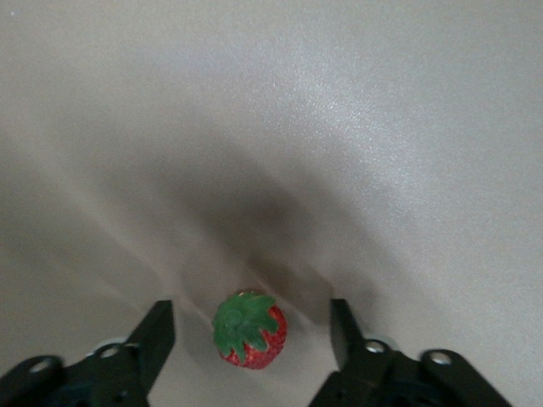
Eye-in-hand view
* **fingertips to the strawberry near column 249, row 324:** 0.03 metres
